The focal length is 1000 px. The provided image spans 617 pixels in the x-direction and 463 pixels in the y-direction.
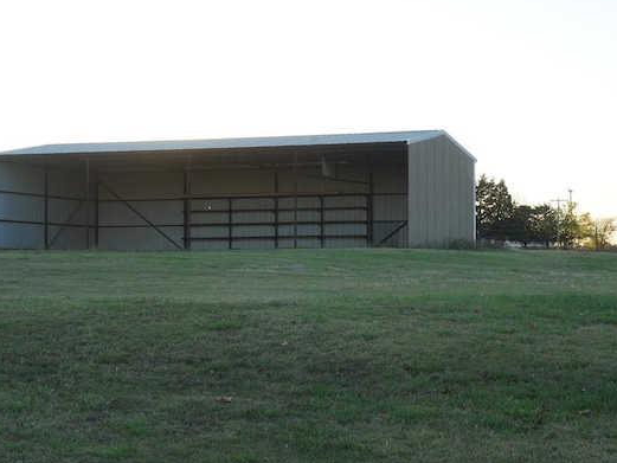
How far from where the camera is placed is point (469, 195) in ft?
156

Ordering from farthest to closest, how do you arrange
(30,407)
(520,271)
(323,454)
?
(520,271) > (30,407) > (323,454)

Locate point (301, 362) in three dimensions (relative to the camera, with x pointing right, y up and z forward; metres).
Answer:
(-0.09, -1.64, 12.50)

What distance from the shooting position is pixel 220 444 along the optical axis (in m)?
9.87

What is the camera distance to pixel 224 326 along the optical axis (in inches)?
565

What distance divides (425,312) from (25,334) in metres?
5.97

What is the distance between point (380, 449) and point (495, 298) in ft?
26.3

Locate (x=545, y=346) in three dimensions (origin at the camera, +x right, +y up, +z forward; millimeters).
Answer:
(3098, -1502, 13104)

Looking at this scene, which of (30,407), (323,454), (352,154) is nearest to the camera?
(323,454)

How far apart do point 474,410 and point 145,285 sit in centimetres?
1313

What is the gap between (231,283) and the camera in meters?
23.4

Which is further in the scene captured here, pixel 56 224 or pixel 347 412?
pixel 56 224

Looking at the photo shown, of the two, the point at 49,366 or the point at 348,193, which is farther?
the point at 348,193

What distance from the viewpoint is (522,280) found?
26.1m

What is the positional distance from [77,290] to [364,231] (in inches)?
1160

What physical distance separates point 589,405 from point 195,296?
9.66 meters

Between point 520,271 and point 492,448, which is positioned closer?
point 492,448

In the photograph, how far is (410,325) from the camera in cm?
1441

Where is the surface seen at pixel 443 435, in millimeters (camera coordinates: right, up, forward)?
(1340, -2021, 9956)

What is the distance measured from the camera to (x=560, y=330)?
14147mm

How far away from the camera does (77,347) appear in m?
13.5

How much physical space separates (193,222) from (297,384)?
136ft

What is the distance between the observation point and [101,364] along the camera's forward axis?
12.8m
